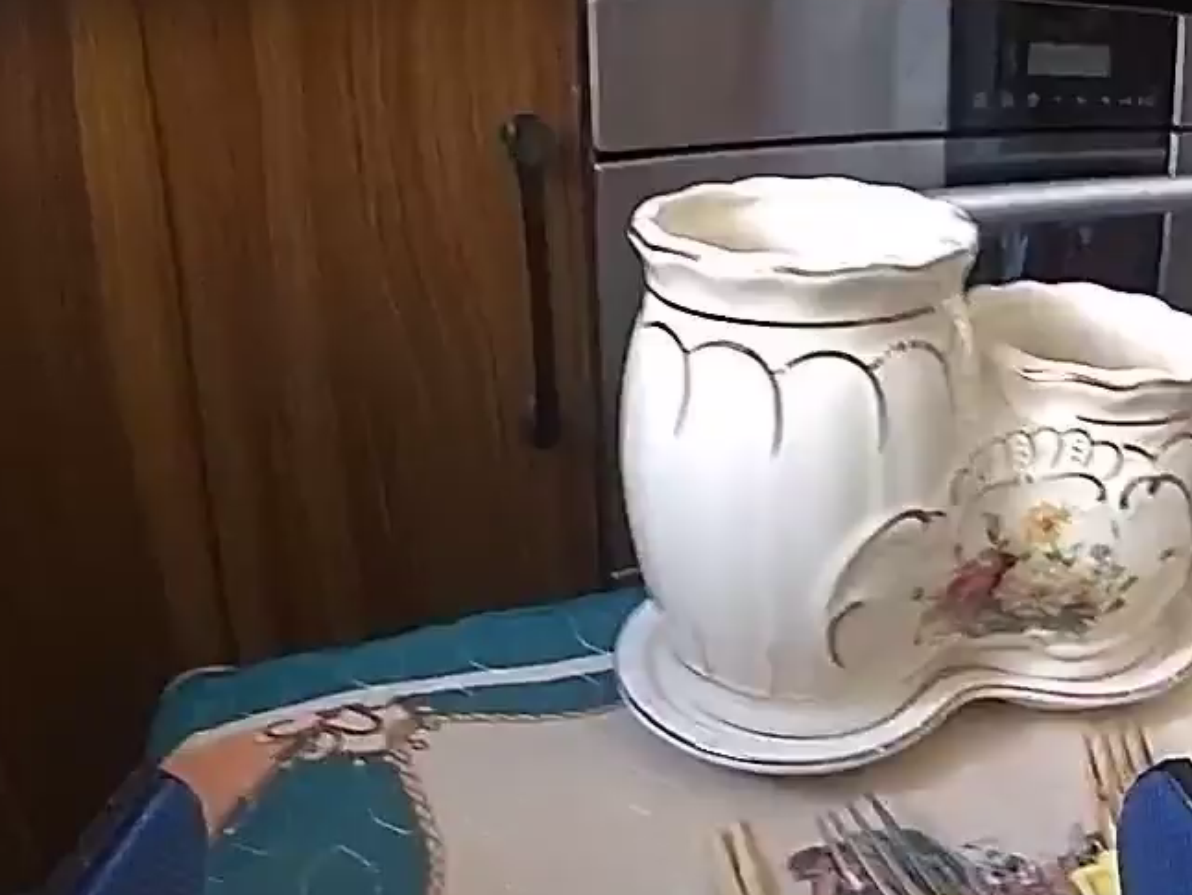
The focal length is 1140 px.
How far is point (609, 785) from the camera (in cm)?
30.8
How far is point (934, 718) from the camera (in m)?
0.301
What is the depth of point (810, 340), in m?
0.248
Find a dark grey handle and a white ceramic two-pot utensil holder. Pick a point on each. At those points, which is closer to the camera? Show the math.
Dark grey handle: at (528, 137), depth ≈ 45.9 cm
White ceramic two-pot utensil holder: at (906, 495), depth ≈ 26.0 cm
Depths: 26.0 < 45.9
Closer to the camera: white ceramic two-pot utensil holder
